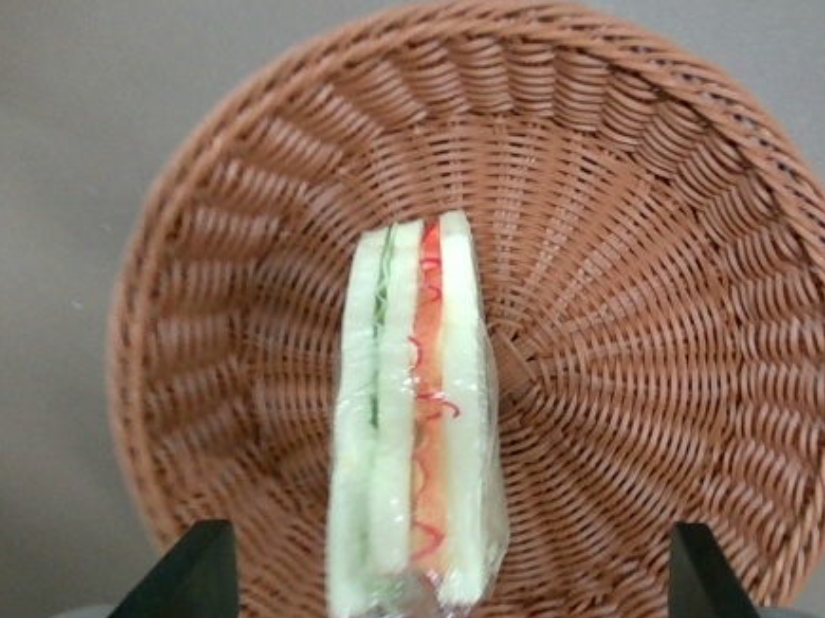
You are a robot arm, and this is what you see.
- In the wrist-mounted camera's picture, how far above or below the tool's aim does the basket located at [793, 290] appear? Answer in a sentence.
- The basket is 0.034 m up.
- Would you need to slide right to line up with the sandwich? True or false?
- false
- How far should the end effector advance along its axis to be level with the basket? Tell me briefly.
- 0.131 m or so.
